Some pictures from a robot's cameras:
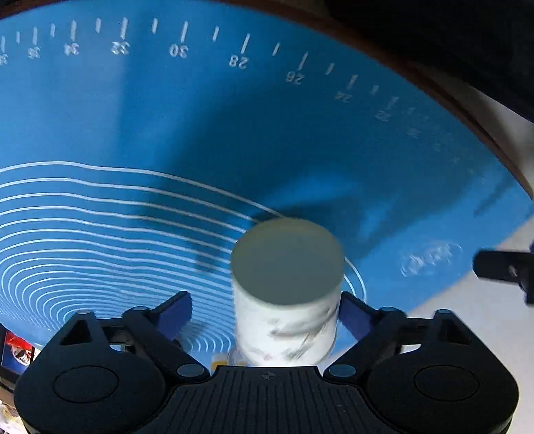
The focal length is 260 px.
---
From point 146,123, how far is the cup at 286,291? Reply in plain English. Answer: Between point 146,123 and the cup at 286,291, the distance is 8.0cm.
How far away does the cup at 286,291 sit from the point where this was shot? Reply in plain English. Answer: The cup at 286,291 appears at a camera distance of 9.0cm.
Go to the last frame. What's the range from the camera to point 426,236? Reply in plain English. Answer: The image puts point 426,236 at a depth of 15.7cm.
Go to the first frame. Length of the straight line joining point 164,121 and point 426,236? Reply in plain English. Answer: The real-world distance between point 164,121 and point 426,236 is approximately 17.3cm.
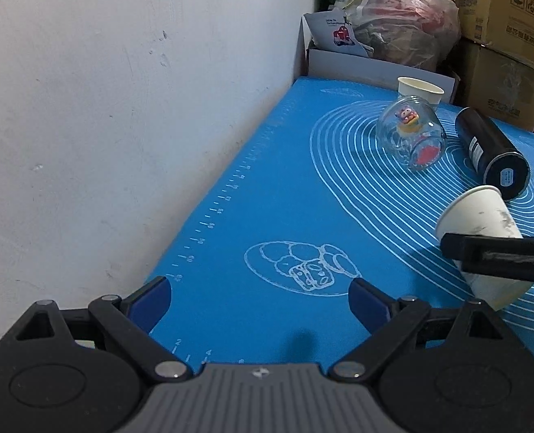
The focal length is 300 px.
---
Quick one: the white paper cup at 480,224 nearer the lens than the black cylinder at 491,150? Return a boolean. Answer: true
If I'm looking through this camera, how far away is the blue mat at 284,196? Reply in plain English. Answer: The distance between the lens and the blue mat at 284,196 is 28.1cm.
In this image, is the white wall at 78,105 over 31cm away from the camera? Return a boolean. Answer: false
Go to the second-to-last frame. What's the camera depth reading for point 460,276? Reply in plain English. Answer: Point 460,276 appears at a camera distance of 23.5cm.
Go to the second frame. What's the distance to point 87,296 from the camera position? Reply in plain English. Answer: Point 87,296 appears at a camera distance of 17.1cm.
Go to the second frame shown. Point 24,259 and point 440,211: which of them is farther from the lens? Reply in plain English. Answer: Comparing how far point 24,259 and point 440,211 are from the camera, the farther is point 440,211.
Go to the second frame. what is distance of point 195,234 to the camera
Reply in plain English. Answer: Relative to the camera, point 195,234 sits at a depth of 23.8cm.
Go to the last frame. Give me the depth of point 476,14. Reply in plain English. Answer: The estimated depth of point 476,14 from the camera is 48.5cm.
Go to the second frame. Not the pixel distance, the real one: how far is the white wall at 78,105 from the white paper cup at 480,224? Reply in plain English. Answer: The distance separating the white wall at 78,105 and the white paper cup at 480,224 is roughly 26.5cm.
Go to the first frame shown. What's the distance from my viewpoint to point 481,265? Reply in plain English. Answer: The camera sees point 481,265 at a depth of 10.6cm.
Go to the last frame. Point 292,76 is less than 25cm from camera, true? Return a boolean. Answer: false
